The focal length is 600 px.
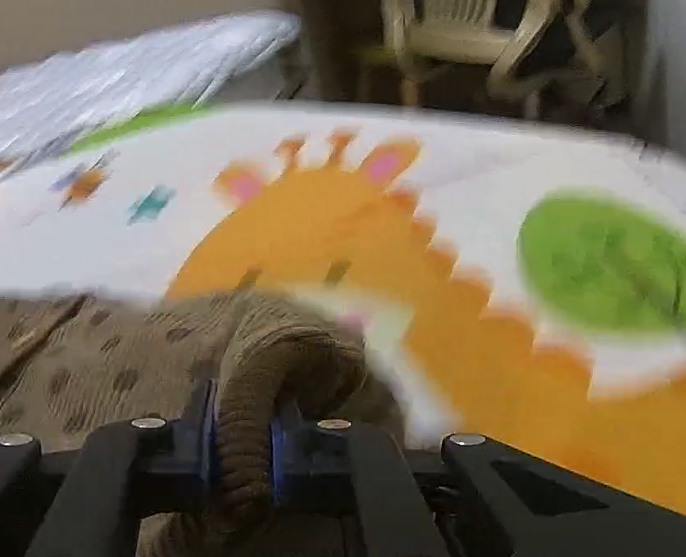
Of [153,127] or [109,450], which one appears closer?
[109,450]

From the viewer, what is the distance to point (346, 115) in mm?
579

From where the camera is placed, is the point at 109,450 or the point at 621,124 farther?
the point at 621,124

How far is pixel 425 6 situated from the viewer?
4.018 ft

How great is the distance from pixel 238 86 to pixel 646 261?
0.90 m

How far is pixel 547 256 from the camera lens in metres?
0.38

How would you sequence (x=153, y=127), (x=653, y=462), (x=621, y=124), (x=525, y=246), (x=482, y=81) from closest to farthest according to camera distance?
1. (x=653, y=462)
2. (x=525, y=246)
3. (x=153, y=127)
4. (x=482, y=81)
5. (x=621, y=124)

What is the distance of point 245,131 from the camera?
593 millimetres

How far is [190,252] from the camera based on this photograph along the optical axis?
1.509ft

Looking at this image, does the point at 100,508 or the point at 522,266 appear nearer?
the point at 100,508

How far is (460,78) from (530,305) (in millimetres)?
1022

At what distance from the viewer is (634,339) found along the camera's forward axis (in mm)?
305

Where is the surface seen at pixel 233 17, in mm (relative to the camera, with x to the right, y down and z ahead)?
(-245, -616, 1348)

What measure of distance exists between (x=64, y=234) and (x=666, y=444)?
499 mm

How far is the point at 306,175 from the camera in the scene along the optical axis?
1.677ft

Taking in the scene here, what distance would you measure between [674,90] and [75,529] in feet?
5.09

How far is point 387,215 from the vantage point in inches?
17.80

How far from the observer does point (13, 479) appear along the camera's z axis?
0.234ft

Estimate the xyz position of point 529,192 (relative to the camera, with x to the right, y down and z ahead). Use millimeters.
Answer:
(140, -62, 441)

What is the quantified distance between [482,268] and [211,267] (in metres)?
0.19

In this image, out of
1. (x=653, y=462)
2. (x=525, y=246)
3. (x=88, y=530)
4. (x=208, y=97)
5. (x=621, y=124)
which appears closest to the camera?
(x=88, y=530)

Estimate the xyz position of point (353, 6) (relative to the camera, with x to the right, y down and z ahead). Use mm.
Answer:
(50, -762, 1626)

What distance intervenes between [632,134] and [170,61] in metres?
1.30
